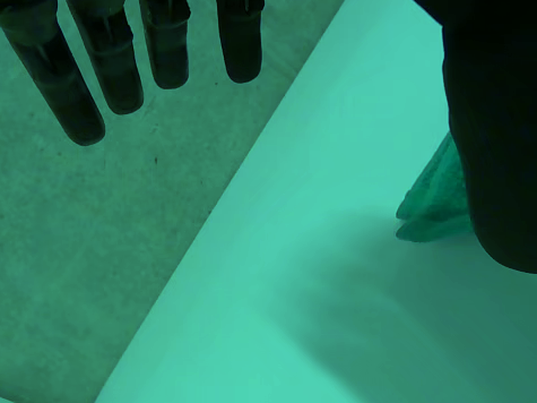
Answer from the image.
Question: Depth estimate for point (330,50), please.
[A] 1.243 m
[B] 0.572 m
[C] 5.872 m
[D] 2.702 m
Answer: B

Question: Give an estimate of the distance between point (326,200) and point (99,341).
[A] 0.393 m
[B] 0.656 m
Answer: A

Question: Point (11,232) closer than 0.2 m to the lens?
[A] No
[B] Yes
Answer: A

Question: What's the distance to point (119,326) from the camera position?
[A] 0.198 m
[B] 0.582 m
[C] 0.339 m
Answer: B

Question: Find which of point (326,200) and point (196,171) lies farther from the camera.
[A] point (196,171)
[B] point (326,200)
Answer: A

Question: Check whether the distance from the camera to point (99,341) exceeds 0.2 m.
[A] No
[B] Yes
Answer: B

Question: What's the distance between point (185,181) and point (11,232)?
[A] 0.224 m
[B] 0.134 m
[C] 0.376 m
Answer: A

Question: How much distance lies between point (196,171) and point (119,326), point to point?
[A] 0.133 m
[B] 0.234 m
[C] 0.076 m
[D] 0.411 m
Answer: B

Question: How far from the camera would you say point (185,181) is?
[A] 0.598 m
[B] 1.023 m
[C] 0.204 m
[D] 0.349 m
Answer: A

